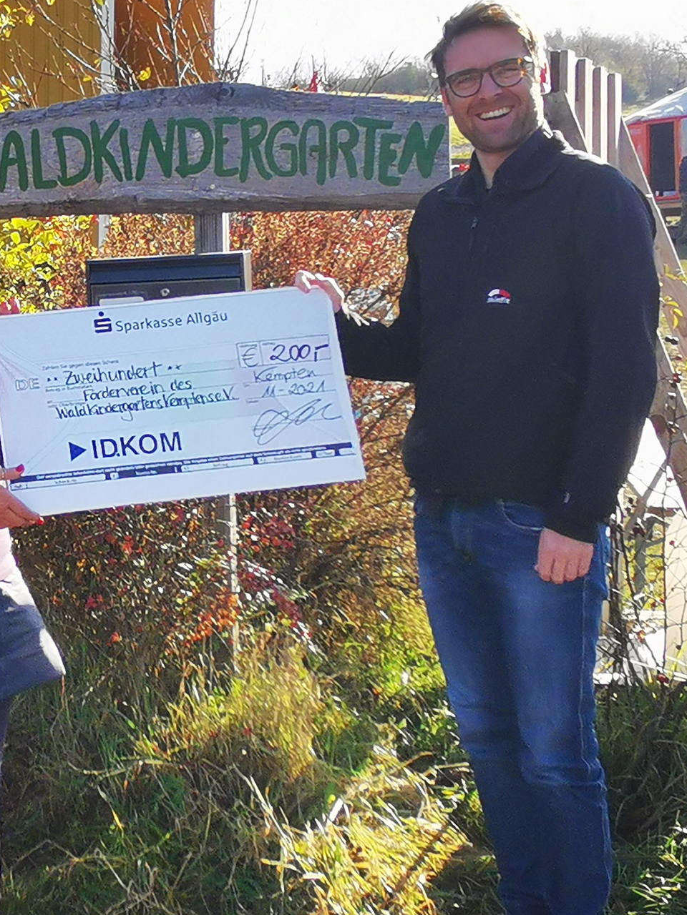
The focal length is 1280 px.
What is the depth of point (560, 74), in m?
3.80
